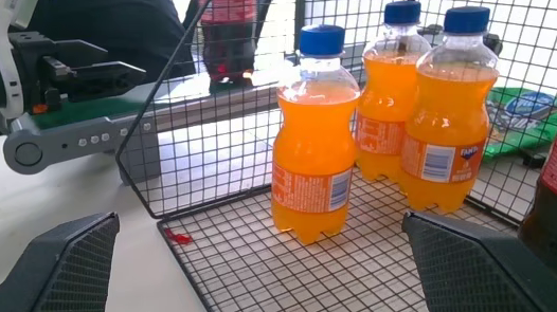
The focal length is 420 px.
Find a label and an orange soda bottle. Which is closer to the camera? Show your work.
Label: pixel (298, 193), depth ≈ 31.8 cm
Orange soda bottle: pixel (385, 108), depth ≈ 37.6 cm
Comparison: 31.8 < 37.6
Closer to the camera: label
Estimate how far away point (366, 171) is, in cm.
42.2
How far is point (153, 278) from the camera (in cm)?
31.8
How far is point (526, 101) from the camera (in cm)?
53.6
